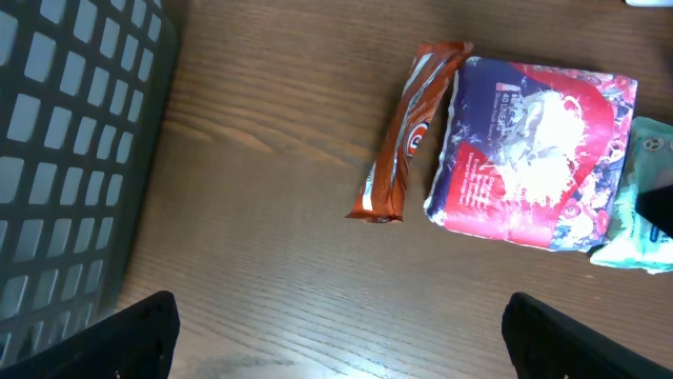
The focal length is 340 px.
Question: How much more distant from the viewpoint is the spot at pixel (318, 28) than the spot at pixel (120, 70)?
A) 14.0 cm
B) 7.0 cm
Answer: B

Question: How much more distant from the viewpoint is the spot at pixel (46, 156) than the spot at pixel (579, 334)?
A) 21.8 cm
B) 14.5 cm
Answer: B

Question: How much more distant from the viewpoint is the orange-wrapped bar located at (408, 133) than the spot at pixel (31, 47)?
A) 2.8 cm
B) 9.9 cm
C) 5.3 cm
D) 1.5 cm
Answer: B

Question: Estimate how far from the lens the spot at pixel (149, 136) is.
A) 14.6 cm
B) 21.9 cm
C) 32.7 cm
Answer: C

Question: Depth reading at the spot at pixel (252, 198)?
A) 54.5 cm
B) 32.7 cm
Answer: B

